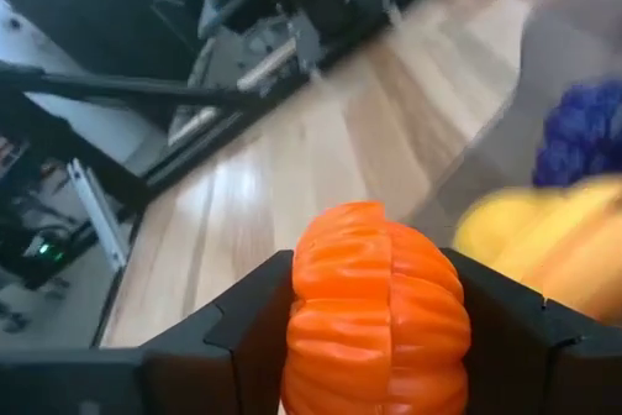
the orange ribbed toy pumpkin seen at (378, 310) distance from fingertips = 1.6in
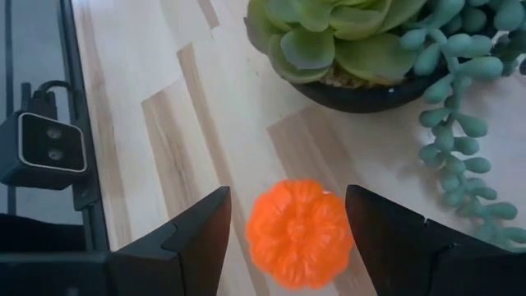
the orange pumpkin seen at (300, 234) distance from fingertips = 0.9in
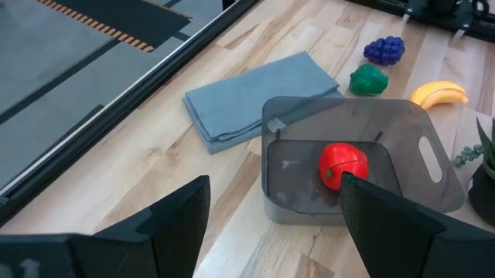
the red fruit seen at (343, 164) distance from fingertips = 8.2in
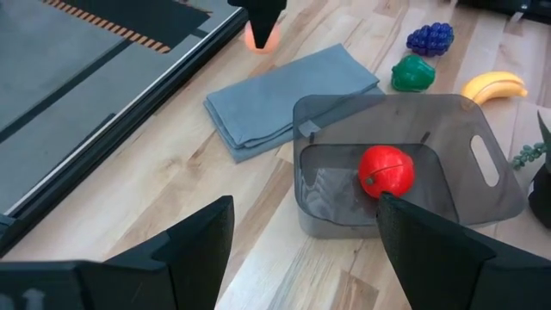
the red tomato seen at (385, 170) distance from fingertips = 8.0in
